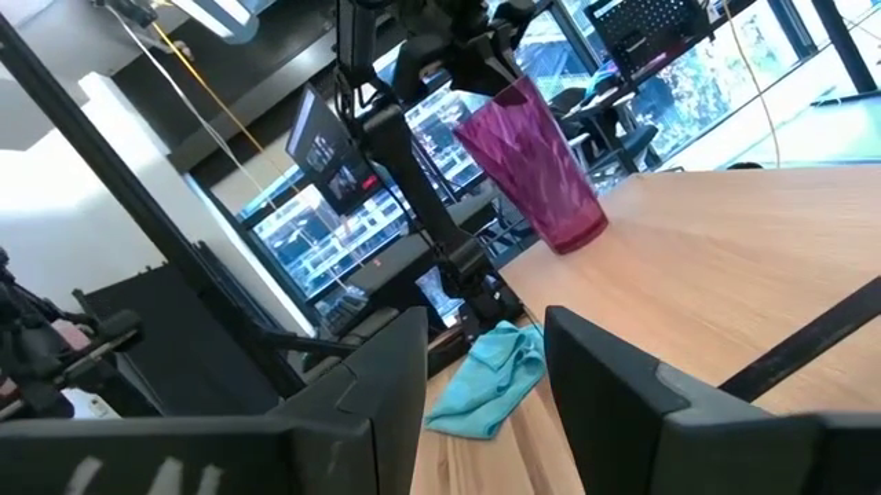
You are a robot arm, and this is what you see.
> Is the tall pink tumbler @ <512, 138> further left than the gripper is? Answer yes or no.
no
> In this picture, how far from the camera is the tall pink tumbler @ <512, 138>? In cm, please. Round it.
42
